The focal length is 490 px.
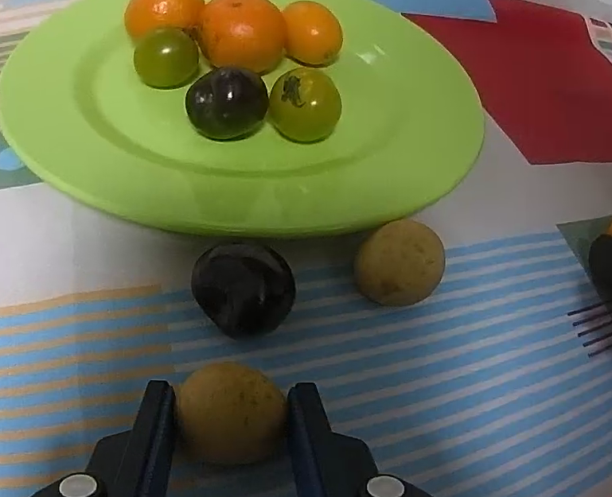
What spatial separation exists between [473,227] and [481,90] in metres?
0.117

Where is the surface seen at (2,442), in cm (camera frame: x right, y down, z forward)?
(-8.0, 5.2, 10.5)

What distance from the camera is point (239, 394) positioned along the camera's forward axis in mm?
102

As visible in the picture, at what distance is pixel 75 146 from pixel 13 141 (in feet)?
0.076

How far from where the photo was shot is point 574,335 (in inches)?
6.39

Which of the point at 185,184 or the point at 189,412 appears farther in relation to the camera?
the point at 185,184

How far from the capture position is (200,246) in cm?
15.7

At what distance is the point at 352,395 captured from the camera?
134mm

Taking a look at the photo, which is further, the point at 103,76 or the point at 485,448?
the point at 103,76

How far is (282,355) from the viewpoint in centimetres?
13.8

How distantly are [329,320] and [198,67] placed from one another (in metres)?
0.136

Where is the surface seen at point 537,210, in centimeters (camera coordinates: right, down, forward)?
(10.5, -1.8, 20.3)

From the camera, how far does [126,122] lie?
18.5 centimetres

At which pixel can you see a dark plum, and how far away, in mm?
(243, 287), 126 mm

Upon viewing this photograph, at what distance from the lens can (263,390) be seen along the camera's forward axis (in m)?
0.105

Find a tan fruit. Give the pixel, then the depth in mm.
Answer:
(231,423), 99 mm

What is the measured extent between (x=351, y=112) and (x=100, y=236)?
12.0 cm

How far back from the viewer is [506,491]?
0.122 meters

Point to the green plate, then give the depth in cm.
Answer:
[156,177], 15.7 cm

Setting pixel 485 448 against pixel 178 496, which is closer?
pixel 178 496
